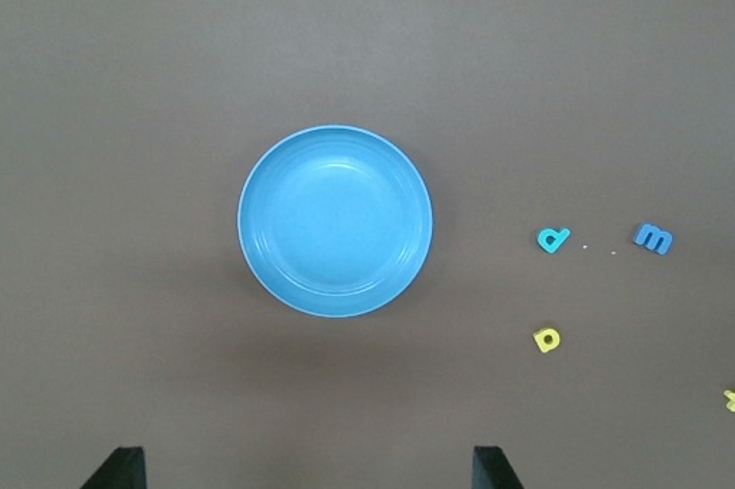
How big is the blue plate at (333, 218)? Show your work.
Physical size ≈ 19.6 cm
Opposite edges: (238, 221), (431, 221)
Apparent size = 431 - 238 = 193 px
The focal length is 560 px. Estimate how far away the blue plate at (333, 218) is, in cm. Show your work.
Distance = focal length * physical size / apparent size = 560 * 19.6 / 193 = 56.9 cm
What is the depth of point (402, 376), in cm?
62.1
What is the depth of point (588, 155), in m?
0.573
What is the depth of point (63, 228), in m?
0.588
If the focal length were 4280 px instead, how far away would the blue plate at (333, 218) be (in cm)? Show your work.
Distance = focal length * physical size / apparent size = 4280 * 19.6 / 193 = 434.7 cm
